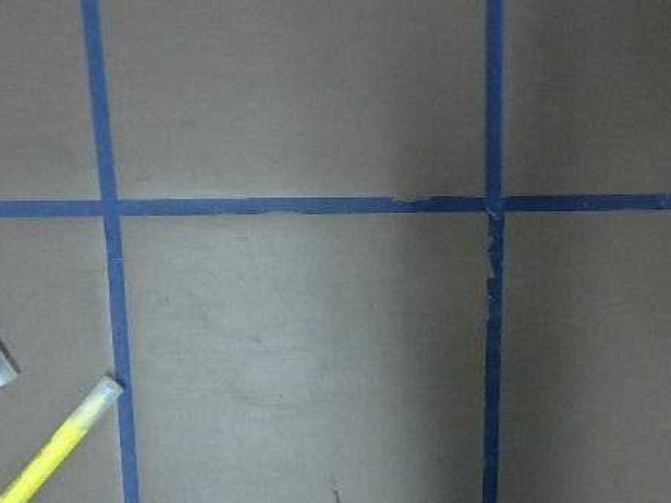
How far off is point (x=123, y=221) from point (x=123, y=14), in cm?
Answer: 12.1 cm.
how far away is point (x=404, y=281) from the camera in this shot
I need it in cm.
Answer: 43.6 cm.
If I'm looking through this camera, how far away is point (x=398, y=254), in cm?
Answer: 43.4 cm.
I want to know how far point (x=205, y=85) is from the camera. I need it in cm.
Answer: 42.4 cm.
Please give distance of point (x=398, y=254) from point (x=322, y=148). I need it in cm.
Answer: 8.0 cm.
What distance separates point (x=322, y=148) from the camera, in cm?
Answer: 42.7 cm.
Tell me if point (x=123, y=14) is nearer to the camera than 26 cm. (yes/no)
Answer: No.
